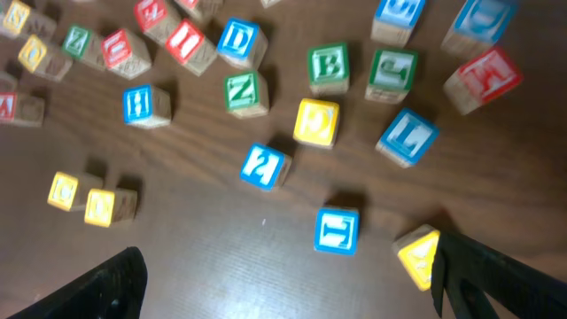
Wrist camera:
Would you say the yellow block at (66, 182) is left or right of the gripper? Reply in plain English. Relative to the gripper, the yellow block at (66, 182) is on the left.
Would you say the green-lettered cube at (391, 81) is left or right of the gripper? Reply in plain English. Relative to the gripper, the green-lettered cube at (391, 81) is on the right.
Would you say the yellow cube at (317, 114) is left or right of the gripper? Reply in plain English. Relative to the gripper, the yellow cube at (317, 114) is on the right.
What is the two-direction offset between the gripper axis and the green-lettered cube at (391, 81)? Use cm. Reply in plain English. Aligning the claw with the green-lettered cube at (391, 81) in the gripper's frame takes 8.0 centimetres to the right and 3.5 centimetres up.
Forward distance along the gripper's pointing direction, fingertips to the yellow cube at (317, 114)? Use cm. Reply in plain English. The approach depth from the fingertips to the yellow cube at (317, 114) is about 14.4 centimetres.
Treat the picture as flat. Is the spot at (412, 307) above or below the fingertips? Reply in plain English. In the picture, the spot at (412, 307) is below the fingertips.
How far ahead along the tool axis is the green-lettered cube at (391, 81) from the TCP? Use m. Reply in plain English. The axial distance from the jaws to the green-lettered cube at (391, 81) is 0.144 metres.
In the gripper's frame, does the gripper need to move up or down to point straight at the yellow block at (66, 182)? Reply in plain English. For pointing at the yellow block at (66, 182), the required vertical shift in the gripper's own frame is down.
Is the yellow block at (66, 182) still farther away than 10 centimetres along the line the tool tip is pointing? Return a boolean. true
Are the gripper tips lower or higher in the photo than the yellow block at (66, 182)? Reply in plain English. The gripper tips are lower in the photo.
